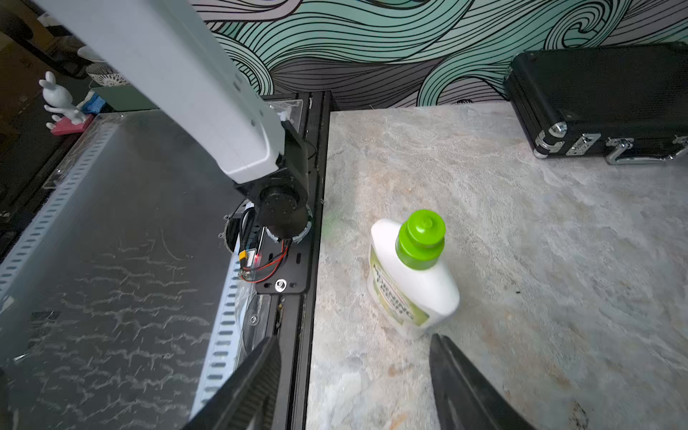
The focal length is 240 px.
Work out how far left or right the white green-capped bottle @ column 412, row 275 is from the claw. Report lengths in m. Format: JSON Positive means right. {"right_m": 0.042}
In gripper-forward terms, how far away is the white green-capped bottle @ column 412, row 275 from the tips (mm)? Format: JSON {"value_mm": 68}
